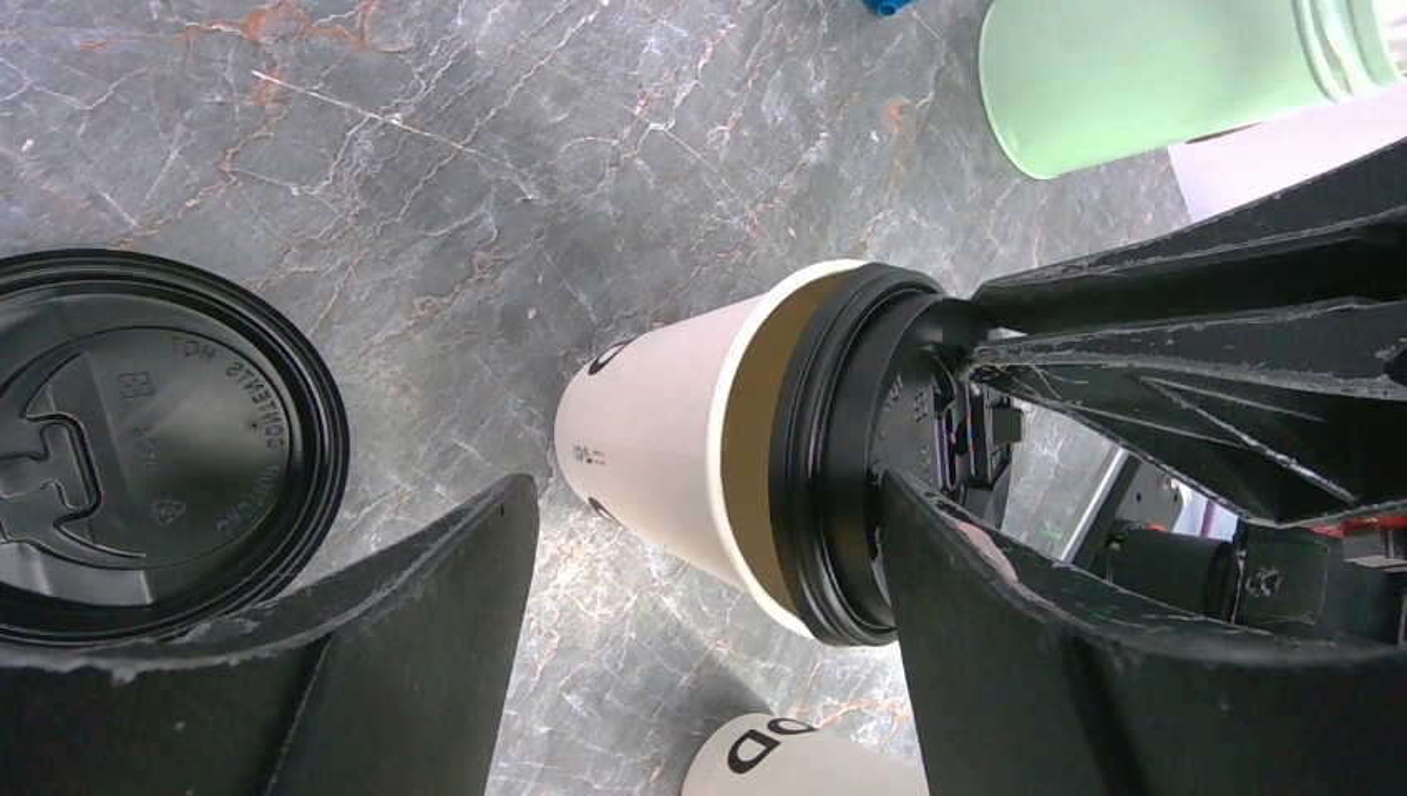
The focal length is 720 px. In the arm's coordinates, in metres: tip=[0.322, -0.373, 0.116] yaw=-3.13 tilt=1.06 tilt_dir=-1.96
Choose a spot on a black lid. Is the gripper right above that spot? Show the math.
Black lid: pixel (173, 415)
Where the gripper would land: (705, 489)
Offset right in the image ≈ -0.094 m
Offset up in the image ≈ 0.017 m
Image right, in the arm's axes = (cos(yaw), sin(yaw)) = (cos(-3.13), sin(-3.13)) = (-1.000, -0.012)
Image up, in the arm's axes = (-sin(yaw), cos(yaw)) = (0.012, -1.000)
Move = offset right · image right + offset up · image up = -0.094 · (-1.000, -0.012) + 0.017 · (0.012, -1.000) = (0.094, -0.016) m
New position = tip + move = (0.322, -0.373) + (0.094, -0.016) = (0.416, -0.389) m
Distance to move = √(0.094² + (-0.016)²) = 0.095 m
Lined up (within 0.02 m)? 0.095 ≥ 0.02, so no
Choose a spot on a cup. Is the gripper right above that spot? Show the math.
Cup: pixel (769, 755)
Where the gripper would land: (705, 489)
Offset right in the image ≈ 0.079 m
Offset up in the image ≈ -0.102 m
Image right, in the arm's axes = (cos(yaw), sin(yaw)) = (cos(-3.13), sin(-3.13)) = (-1.000, -0.012)
Image up, in the arm's axes = (-sin(yaw), cos(yaw)) = (0.012, -1.000)
Move = offset right · image right + offset up · image up = 0.079 · (-1.000, -0.012) + (-0.102) · (0.012, -1.000) = (-0.080, 0.101) m
New position = tip + move = (0.322, -0.373) + (-0.080, 0.101) = (0.242, -0.272) m
Distance to move = √((-0.080)² + 0.101²) = 0.129 m
Lined up (within 0.02 m)? 0.129 ≥ 0.02, so no
